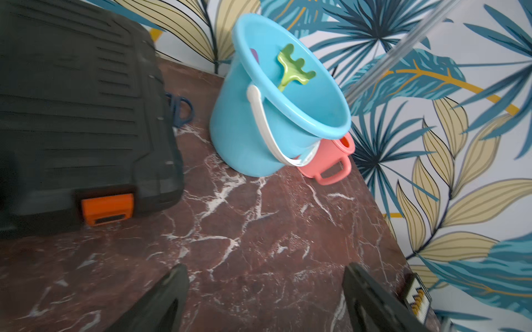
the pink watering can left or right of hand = Right.
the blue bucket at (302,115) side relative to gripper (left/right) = Right.
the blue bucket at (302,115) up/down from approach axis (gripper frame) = Up by 40mm.
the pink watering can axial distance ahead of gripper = 309mm.
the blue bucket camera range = 210mm.
